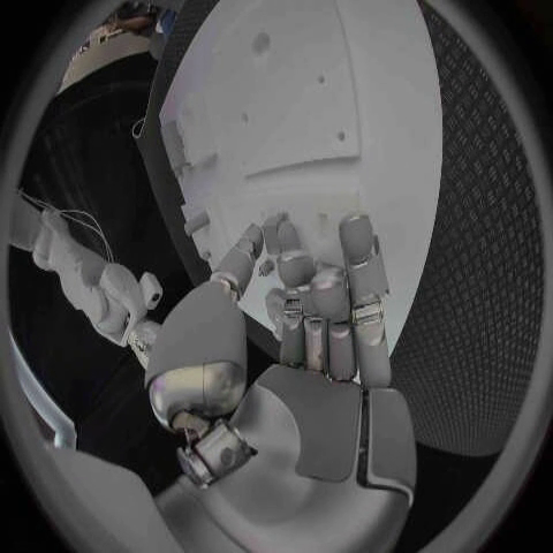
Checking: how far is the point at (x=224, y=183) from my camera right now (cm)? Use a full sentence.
Along the camera's viewing axis, the point at (x=224, y=183) is 16.9 cm out.
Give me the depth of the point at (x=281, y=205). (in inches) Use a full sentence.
The estimated depth of the point at (x=281, y=205) from the camera is 5.1 in.
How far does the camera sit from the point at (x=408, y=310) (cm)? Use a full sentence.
From the lens, the point at (x=408, y=310) is about 10.3 cm away.
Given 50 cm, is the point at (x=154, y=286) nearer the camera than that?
Yep.
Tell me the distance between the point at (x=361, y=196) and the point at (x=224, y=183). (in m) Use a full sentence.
The 3D distance between the point at (x=361, y=196) and the point at (x=224, y=183) comes to 0.152 m.
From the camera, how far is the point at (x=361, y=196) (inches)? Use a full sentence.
Along the camera's viewing axis, the point at (x=361, y=196) is 3.6 in out.
